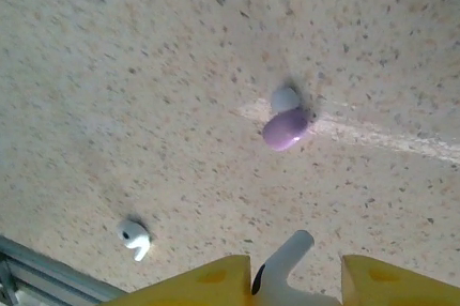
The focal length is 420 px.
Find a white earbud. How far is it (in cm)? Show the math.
Location: (135, 238)
Edge pixels: (123, 221), (146, 252)
Size in pixels = √((146 − 123)² + (252 − 221)²) = 39 px
Real size ≈ 2.6 cm
Depth = focal length × real size ÷ size in pixels = 420 × 2.6 ÷ 39 = 28.0 cm
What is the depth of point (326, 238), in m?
0.20
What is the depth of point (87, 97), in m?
0.24
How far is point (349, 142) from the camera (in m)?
0.18
